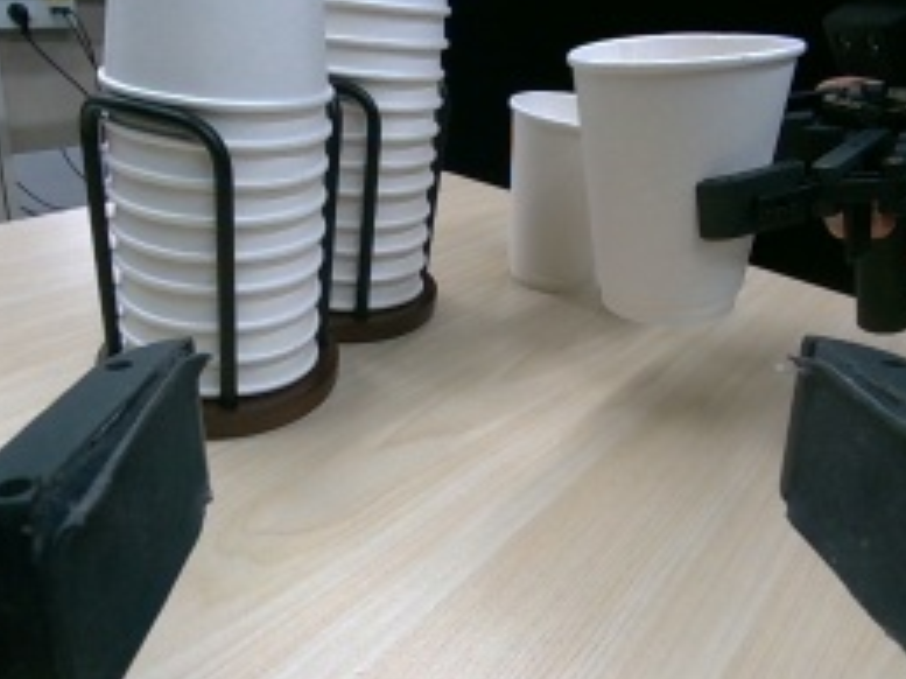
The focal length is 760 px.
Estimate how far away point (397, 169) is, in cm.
36.8
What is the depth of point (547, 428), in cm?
34.1
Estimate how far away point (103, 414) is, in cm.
7.8
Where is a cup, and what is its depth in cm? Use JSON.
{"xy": [680, 92], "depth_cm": 27.9}
